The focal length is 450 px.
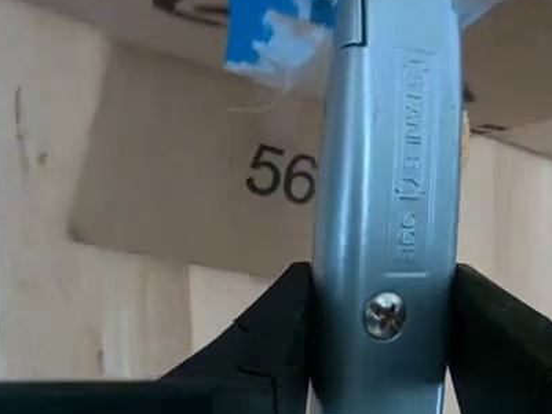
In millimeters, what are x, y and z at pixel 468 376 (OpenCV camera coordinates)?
(36, 32, 79)

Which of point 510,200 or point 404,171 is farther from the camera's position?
point 510,200

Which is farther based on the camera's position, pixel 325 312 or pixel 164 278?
pixel 164 278

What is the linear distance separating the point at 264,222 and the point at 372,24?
6.39 inches

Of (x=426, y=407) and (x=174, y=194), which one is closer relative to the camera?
(x=426, y=407)

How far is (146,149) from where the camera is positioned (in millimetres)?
232

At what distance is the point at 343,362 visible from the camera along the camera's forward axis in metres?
0.08

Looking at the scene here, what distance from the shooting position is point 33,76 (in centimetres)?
22.6

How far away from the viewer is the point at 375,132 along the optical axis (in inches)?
3.33

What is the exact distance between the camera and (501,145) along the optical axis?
0.25 metres

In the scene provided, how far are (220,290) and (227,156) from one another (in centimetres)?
7.0

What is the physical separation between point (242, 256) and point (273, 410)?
17.9 centimetres

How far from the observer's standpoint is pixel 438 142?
8.5 cm

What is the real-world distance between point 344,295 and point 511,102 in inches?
6.08

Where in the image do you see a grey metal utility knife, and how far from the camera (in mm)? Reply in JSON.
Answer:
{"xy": [388, 165], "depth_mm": 84}

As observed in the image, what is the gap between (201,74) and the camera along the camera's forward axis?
23.3 centimetres

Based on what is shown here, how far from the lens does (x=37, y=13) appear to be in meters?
0.23

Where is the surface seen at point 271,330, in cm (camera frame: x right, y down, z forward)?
(0.0, 2.0, 7.2)
